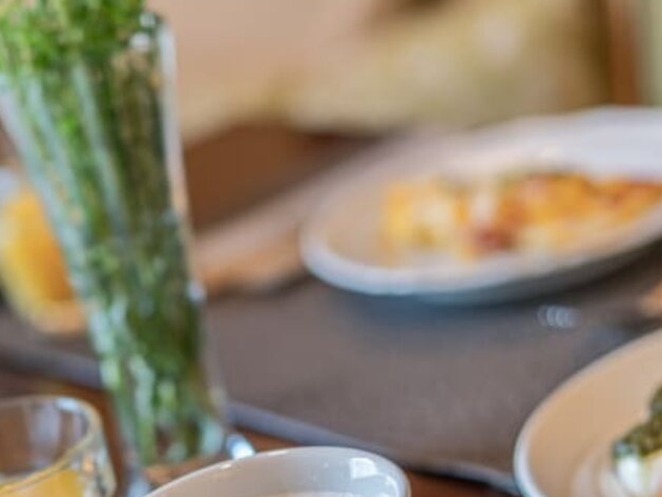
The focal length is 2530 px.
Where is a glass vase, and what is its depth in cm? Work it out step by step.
Position in the image: (123, 241)
Edges: (78, 62), (184, 471)
Apparent span = √((184 - 78)² + (471 - 62)²) = 423 px
True span ≈ 16.0 cm
Distance = focal length · true span / apparent span = 2530 · 16.0 / 423 = 95.7 cm
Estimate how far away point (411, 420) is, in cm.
99.4
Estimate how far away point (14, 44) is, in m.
0.91
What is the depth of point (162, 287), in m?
0.97
